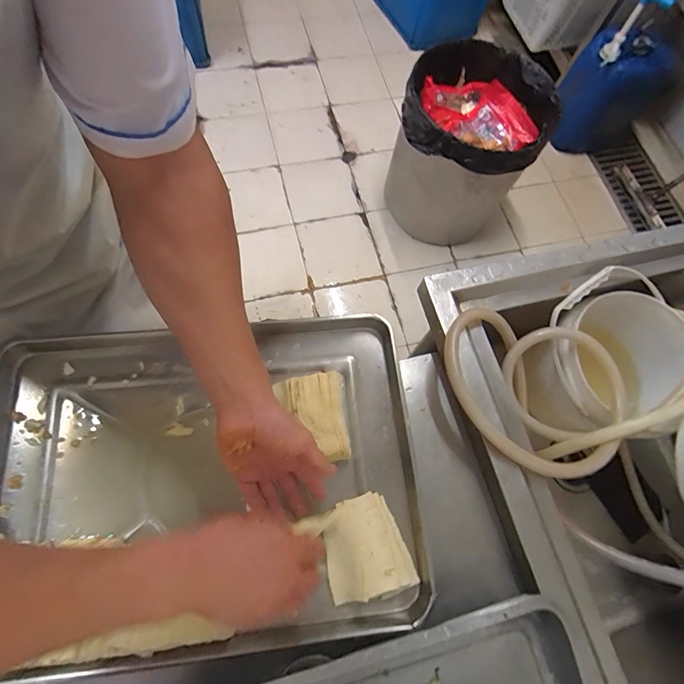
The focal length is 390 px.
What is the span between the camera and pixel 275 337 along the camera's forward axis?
605mm

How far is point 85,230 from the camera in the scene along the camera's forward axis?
21.64 inches

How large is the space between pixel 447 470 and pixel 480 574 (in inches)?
5.46

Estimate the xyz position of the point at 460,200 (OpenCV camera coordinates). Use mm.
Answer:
(388, -465, 1265)

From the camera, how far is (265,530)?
0.355 meters

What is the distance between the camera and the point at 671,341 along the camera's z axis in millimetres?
710

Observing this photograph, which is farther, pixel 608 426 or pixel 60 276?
pixel 608 426

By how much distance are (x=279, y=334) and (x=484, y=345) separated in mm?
331

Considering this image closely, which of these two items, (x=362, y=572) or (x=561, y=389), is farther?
(x=561, y=389)

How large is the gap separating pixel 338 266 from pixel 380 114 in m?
0.783

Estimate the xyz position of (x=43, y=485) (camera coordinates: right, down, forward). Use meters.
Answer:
(-0.404, 0.194, 0.521)

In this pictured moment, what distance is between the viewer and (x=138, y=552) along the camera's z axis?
11.62 inches

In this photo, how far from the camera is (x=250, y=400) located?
0.416m

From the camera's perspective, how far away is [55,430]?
546 mm

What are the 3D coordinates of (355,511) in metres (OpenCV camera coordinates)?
(0.017, 0.225, 0.509)

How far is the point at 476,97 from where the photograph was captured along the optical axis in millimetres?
1323

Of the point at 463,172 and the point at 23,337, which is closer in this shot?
the point at 23,337

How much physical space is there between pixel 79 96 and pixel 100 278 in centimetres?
39.9

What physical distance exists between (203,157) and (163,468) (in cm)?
41.0

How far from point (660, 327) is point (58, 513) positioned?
1.015 m

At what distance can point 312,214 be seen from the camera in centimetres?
156.1

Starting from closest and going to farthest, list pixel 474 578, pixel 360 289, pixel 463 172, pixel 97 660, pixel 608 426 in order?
pixel 97 660 → pixel 474 578 → pixel 608 426 → pixel 463 172 → pixel 360 289

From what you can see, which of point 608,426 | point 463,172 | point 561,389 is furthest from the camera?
point 463,172
